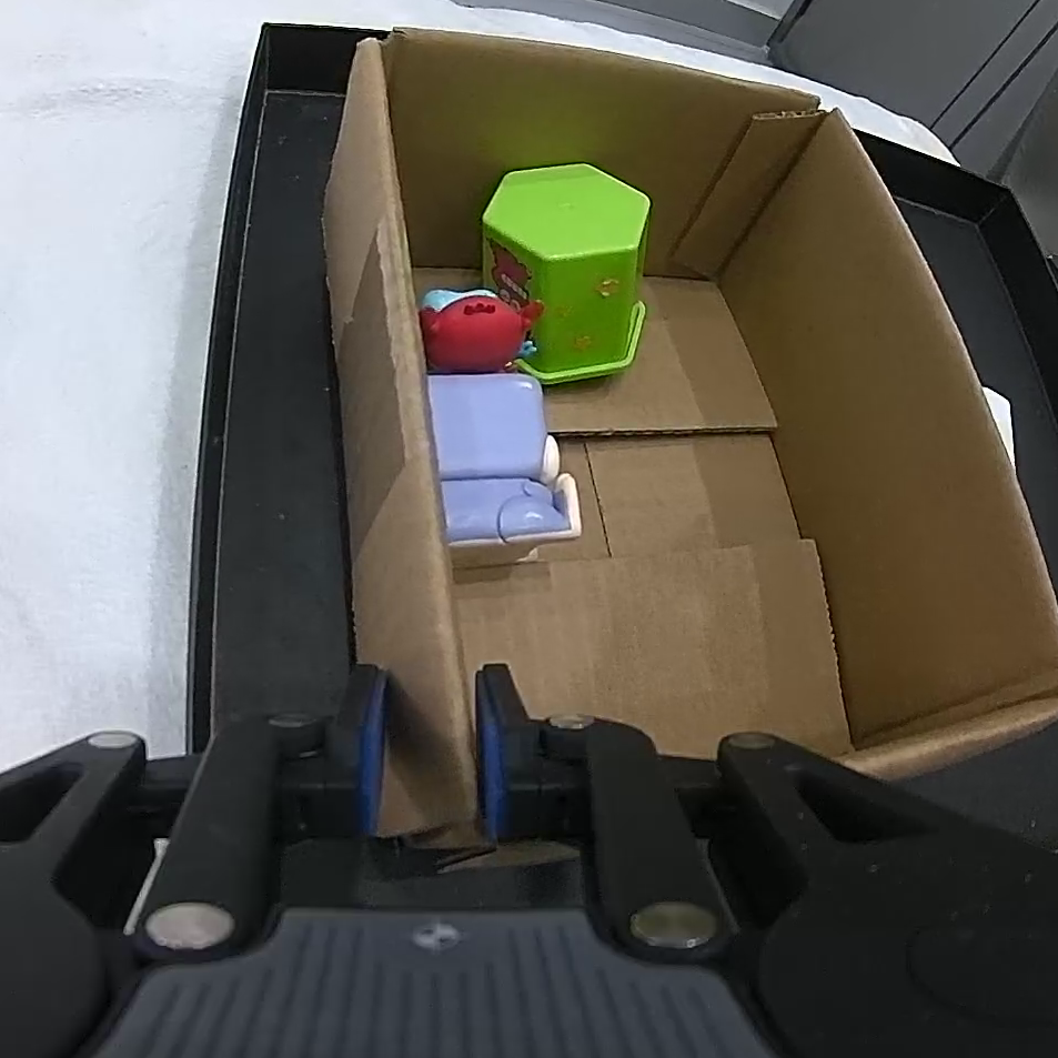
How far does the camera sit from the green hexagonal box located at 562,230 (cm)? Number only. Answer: 23.0
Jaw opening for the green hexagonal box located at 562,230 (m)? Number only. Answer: 0.047
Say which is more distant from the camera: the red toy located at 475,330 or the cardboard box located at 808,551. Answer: cardboard box
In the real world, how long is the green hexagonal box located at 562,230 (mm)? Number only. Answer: 69
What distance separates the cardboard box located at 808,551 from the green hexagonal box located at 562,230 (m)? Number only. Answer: 0.132
